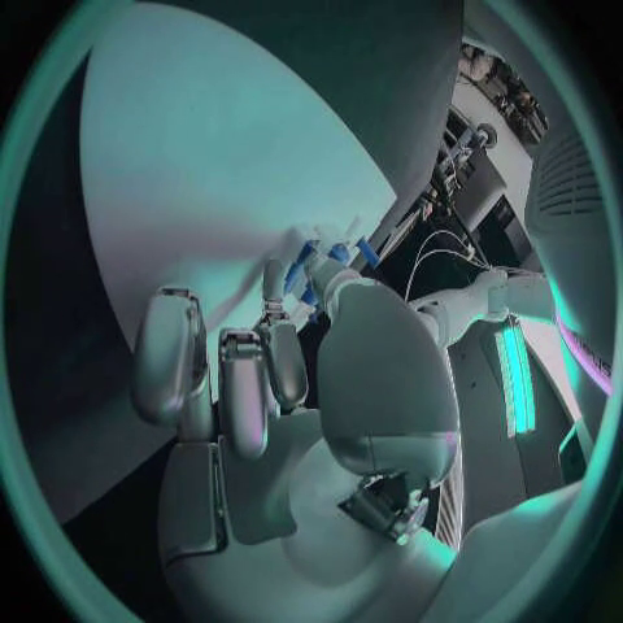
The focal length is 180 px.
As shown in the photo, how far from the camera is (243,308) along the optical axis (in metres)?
0.15

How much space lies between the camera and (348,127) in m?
0.08

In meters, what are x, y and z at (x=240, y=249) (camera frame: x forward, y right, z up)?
(0.094, -0.039, 0.029)

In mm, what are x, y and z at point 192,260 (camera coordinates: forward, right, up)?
(71, -55, 20)

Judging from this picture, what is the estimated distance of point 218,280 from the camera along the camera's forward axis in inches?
3.83

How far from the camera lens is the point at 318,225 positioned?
0.14m

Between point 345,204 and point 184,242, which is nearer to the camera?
point 184,242

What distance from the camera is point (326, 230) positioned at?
16.1 cm

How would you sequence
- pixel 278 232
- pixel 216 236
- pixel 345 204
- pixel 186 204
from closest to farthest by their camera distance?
pixel 186 204
pixel 216 236
pixel 278 232
pixel 345 204

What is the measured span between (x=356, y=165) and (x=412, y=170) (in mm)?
221

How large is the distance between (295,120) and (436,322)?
39.7cm

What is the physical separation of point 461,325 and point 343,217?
0.38 m

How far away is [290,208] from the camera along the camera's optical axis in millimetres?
102

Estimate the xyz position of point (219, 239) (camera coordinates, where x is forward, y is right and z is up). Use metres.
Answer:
(0.077, -0.043, 0.029)

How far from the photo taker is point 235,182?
2.46 inches

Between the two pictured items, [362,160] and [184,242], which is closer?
[184,242]

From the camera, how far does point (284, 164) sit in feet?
0.24

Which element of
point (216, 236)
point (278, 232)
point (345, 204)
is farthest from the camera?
point (345, 204)

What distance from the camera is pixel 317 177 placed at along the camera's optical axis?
9.8 centimetres

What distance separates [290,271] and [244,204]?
6.3cm

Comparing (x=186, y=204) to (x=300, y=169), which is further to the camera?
(x=300, y=169)

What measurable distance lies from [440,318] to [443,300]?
40 mm
